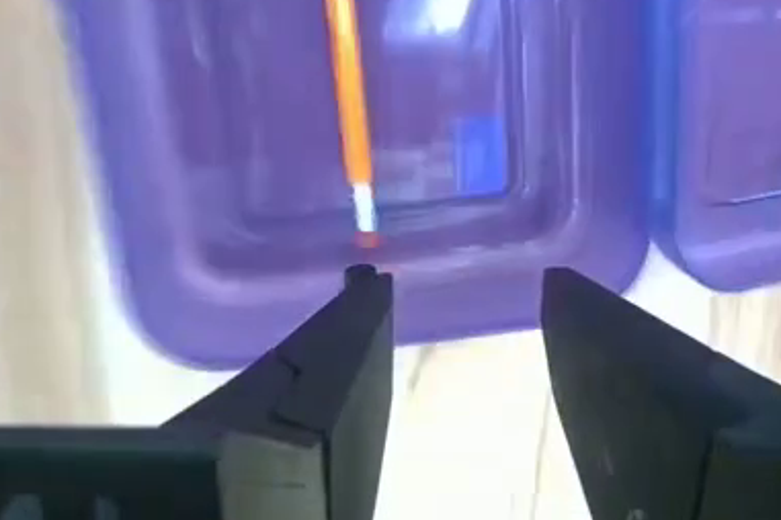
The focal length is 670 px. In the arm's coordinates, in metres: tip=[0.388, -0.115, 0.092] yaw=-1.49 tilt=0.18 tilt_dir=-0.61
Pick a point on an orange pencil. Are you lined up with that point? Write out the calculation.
Orange pencil: pixel (347, 93)
Going straight down, the gripper lands at: (405, 167)
Offset right in the picture ≈ -0.017 m
Offset up in the picture ≈ 0.023 m
Picture right, in the arm's axes = (cos(yaw), sin(yaw)) = (cos(-1.49), sin(-1.49)) = (0.081, -0.997)
Picture up, in the arm's axes = (-sin(yaw), cos(yaw)) = (0.997, 0.081)
Move = offset right × picture right + offset up × picture up = -0.017 × (0.081, -0.997) + 0.023 × (0.997, 0.081) = (0.022, 0.019) m
Target = tip + move = (0.388, -0.115) + (0.022, 0.019) = (0.410, -0.096) m
Length of the move = √(0.022² + 0.019²) = 0.029 m
Lined up (within 0.02 m)? 0.029 ≥ 0.02, so no
